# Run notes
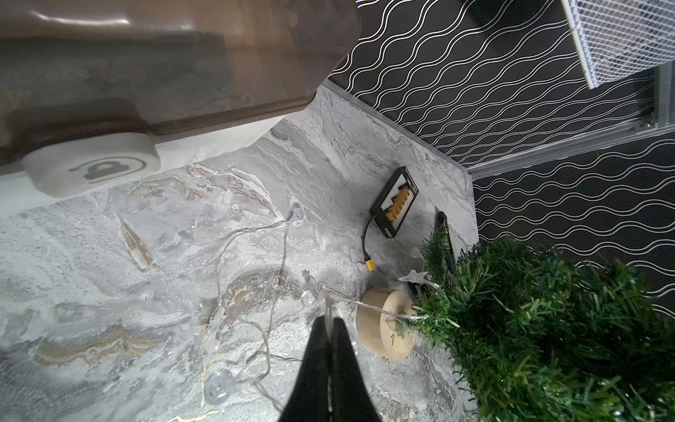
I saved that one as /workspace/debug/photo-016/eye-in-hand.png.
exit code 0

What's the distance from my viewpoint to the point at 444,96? 519 mm.
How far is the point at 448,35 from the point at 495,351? 429 mm.
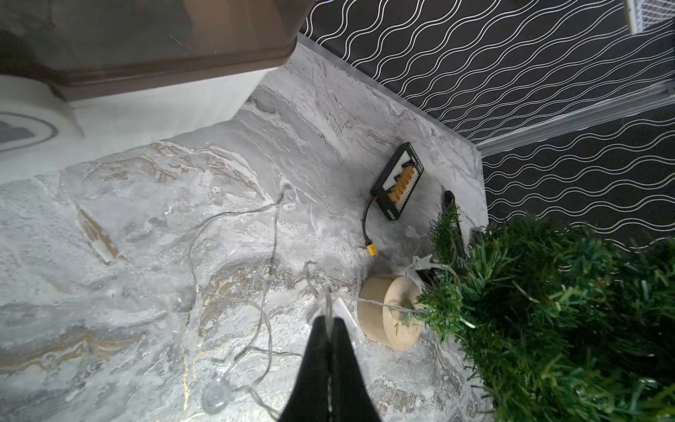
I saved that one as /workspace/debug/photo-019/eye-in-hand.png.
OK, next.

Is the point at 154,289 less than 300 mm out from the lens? Yes.
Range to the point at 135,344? 205 mm.
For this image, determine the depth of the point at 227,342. 247 mm.
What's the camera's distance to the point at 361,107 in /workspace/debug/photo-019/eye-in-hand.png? 428 mm.
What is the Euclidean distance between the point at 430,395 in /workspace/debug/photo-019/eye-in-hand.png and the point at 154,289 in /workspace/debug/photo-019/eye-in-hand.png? 471 mm.
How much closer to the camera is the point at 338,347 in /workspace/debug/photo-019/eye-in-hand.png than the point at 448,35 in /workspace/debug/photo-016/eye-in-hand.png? 319 mm.
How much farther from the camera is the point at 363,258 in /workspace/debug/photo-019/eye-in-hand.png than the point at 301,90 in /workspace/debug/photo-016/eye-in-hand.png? 191 mm.
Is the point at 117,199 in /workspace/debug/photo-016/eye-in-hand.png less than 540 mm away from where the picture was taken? Yes.
